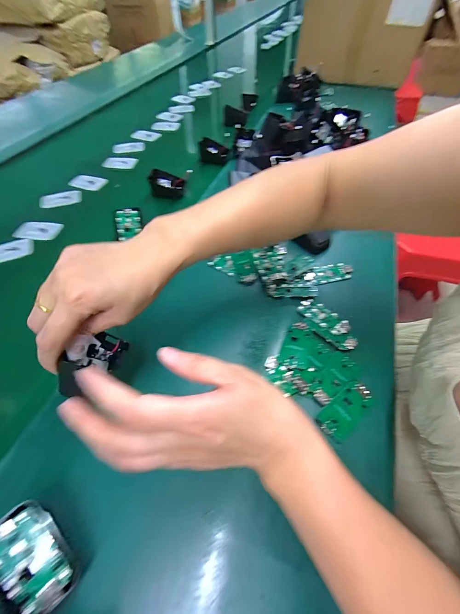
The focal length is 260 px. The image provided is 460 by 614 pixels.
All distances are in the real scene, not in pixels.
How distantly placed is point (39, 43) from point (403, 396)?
2510 millimetres

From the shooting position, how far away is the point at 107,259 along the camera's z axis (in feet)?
0.665

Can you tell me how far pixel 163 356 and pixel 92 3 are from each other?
2.779 meters

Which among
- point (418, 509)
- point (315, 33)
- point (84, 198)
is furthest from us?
point (315, 33)

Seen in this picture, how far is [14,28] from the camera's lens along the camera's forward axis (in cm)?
153.3

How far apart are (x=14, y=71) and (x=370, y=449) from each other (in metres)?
2.128

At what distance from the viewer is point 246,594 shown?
19.5 cm

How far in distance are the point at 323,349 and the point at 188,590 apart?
9.50 inches

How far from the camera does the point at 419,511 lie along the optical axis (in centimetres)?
24.5

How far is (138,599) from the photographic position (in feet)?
0.629

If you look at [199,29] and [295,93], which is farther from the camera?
[199,29]

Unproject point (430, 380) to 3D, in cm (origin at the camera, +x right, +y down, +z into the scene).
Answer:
(15.0, 5.5, 19.4)

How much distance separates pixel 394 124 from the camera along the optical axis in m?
0.682

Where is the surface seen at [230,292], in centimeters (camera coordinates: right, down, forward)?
(0.0, -2.0, 36.8)

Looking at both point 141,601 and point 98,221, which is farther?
point 98,221

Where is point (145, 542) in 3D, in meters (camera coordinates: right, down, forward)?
(-0.071, 0.197, 0.218)

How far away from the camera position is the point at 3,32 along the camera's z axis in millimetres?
1569

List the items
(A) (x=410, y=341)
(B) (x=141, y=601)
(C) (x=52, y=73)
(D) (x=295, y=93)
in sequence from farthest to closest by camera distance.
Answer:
(C) (x=52, y=73)
(D) (x=295, y=93)
(A) (x=410, y=341)
(B) (x=141, y=601)

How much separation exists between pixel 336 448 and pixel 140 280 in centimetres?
23.5

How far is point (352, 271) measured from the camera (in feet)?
1.244

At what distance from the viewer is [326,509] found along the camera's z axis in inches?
6.33

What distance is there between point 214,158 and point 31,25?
1931 millimetres

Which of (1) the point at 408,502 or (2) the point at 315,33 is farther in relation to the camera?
(2) the point at 315,33
